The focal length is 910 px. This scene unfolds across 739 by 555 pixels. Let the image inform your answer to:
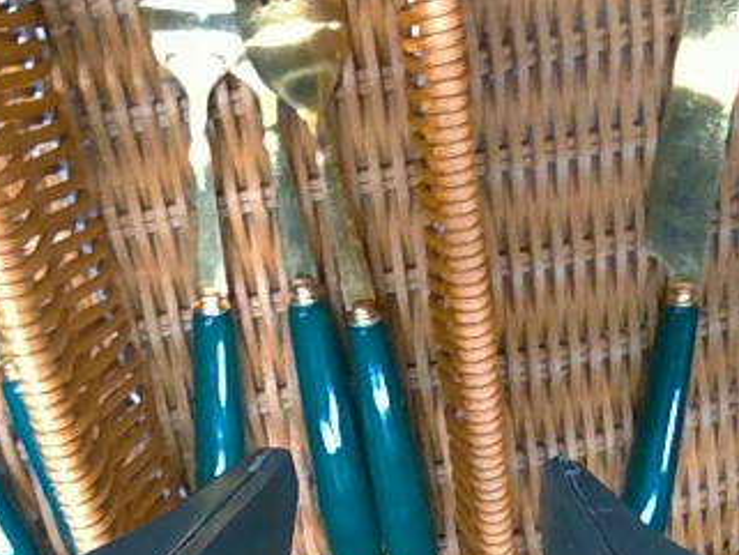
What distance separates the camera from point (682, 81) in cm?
21.9

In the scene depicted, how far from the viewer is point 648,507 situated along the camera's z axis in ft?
0.799

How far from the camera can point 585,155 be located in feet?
0.738

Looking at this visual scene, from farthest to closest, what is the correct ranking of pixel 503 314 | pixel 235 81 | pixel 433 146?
pixel 503 314 > pixel 235 81 > pixel 433 146

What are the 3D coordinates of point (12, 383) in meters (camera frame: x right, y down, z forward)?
(-0.086, 0.026, 0.225)

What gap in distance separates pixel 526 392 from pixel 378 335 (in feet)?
0.152

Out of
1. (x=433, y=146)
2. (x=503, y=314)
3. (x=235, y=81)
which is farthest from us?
(x=503, y=314)

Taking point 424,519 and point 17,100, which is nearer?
point 17,100

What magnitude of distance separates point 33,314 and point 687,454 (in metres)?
0.180

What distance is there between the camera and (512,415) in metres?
0.245

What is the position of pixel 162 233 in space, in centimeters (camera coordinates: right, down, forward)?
(-4.9, -1.0, 22.3)

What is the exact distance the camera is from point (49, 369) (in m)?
0.178

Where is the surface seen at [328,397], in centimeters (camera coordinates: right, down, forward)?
(-1.0, 3.1, 23.1)

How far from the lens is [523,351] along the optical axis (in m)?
0.240

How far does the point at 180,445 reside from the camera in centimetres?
24.1

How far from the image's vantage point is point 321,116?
21.7cm

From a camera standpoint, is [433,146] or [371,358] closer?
[433,146]

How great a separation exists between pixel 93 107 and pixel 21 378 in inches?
2.66

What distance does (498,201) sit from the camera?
0.744 feet

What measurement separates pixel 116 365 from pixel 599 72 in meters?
0.135

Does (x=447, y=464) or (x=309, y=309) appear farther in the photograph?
(x=447, y=464)

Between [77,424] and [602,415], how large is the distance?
13.9 cm
